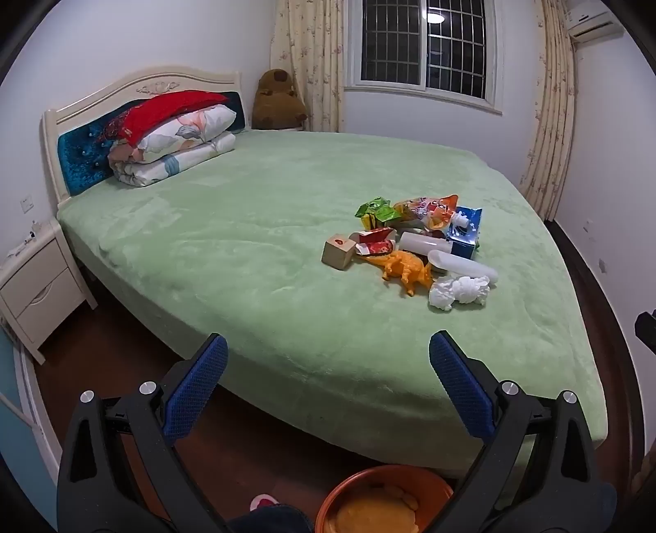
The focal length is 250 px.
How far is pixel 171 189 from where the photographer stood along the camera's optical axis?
752 mm

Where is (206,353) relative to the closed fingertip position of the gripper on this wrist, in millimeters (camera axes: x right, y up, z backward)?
(-51, -1, 41)

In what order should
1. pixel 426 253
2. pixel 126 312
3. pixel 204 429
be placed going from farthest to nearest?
pixel 126 312
pixel 204 429
pixel 426 253

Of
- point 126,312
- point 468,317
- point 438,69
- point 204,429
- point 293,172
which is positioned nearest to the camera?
point 468,317

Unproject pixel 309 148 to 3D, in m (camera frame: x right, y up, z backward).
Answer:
(-0.105, 0.594, -1.175)

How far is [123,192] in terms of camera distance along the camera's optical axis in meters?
0.814

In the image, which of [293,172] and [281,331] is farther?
[293,172]

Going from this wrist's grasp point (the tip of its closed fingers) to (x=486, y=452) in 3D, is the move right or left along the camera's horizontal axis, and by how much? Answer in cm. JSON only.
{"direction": "right", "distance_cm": 4.1}

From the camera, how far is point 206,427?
58.8 centimetres

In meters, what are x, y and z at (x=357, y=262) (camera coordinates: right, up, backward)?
(0.040, 0.007, -0.374)

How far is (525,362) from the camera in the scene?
0.701 feet

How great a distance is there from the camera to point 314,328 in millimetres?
281

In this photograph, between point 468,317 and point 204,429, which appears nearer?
point 468,317

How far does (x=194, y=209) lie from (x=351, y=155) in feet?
2.345

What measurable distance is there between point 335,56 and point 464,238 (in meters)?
2.411

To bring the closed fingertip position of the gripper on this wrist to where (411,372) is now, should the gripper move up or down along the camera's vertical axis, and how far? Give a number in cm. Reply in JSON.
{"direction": "down", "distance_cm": 7.2}

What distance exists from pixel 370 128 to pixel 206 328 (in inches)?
95.91

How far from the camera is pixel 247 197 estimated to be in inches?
24.56

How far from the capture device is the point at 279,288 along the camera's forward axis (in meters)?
0.331

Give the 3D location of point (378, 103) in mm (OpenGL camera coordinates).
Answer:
(462, 1565, -2039)

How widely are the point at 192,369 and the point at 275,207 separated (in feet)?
1.665

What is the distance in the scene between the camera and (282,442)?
57.4 centimetres

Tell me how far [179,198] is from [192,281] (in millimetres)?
457

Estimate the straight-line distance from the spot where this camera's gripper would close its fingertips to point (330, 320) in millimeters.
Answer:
159

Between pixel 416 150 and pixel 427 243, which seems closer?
pixel 427 243

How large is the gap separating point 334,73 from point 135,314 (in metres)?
2.458

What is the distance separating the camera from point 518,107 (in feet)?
4.722
